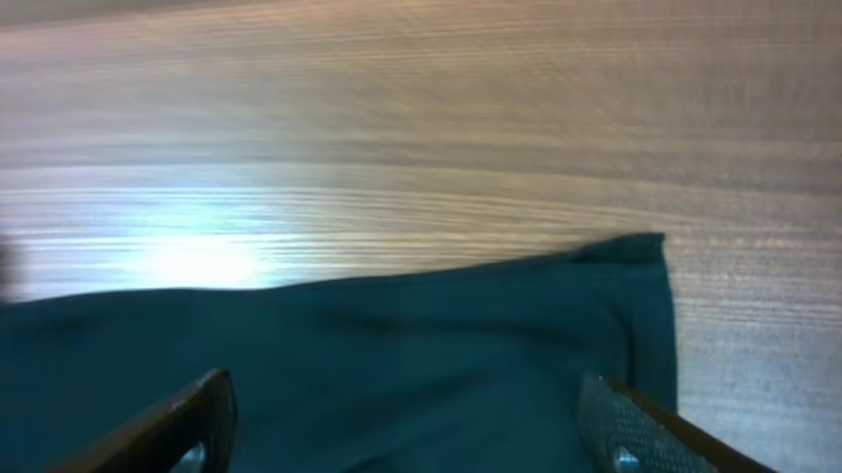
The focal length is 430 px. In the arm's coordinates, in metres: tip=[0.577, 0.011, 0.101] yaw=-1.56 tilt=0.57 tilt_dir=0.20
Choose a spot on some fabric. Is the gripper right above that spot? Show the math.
Fabric: at (408, 373)
Where the gripper would land: (445, 339)
Offset right in the picture ≈ -0.017 m
Offset up in the picture ≈ -0.016 m
Picture right, in the arm's axes = (cos(yaw), sin(yaw)) = (cos(-1.56), sin(-1.56)) = (0.011, -1.000)
Picture up, in the arm's axes = (-sin(yaw), cos(yaw)) = (1.000, 0.011)
Move = offset right * picture right + offset up * picture up = -0.017 * (0.011, -1.000) + (-0.016) * (1.000, 0.011) = (-0.016, 0.017) m
Target = tip + move = (0.577, 0.011) + (-0.016, 0.017) = (0.561, 0.028) m
Distance to move = sqrt((-0.016)^2 + 0.017^2) = 0.023 m
Lined up (within 0.02 m)? 0.023 >= 0.02, so no
